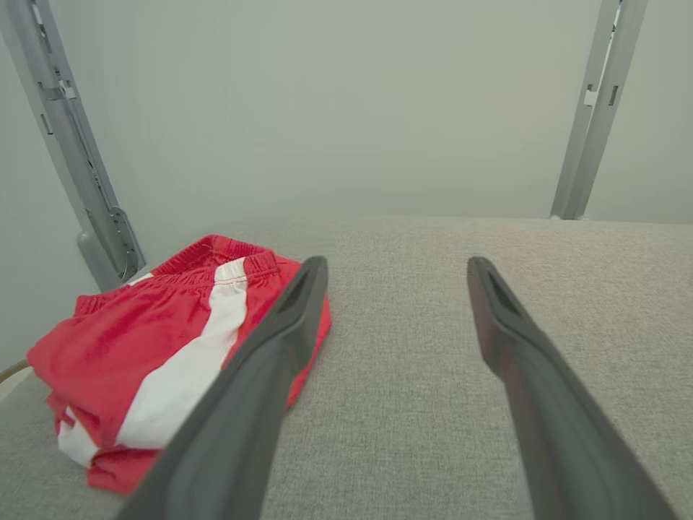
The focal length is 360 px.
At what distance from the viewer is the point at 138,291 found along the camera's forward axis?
10.36 inches

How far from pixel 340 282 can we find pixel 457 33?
511mm

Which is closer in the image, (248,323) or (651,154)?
(248,323)

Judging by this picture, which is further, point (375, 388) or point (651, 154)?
point (651, 154)

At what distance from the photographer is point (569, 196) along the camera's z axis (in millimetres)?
685

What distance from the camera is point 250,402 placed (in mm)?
68

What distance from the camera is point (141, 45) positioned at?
0.641 meters

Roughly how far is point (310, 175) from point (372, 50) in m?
0.263

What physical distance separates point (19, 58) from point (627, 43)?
0.996 meters

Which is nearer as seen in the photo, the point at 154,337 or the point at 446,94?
the point at 154,337

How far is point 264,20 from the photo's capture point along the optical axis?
0.596 metres

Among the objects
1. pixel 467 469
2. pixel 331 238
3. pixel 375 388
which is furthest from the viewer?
pixel 331 238

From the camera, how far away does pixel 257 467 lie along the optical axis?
66 mm

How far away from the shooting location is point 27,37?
59.2 centimetres

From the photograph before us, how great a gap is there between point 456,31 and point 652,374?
585 mm

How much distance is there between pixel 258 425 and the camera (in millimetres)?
67

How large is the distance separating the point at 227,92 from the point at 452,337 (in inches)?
24.85

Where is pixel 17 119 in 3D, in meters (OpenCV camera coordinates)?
(-0.515, -0.221, 0.567)

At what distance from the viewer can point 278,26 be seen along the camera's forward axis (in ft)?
1.965

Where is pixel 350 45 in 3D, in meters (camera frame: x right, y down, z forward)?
(0.007, -0.374, 0.599)

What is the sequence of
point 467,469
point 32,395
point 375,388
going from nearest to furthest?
1. point 467,469
2. point 375,388
3. point 32,395

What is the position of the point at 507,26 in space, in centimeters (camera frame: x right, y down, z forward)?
(27.1, -39.5, 54.8)

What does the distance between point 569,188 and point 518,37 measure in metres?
0.312
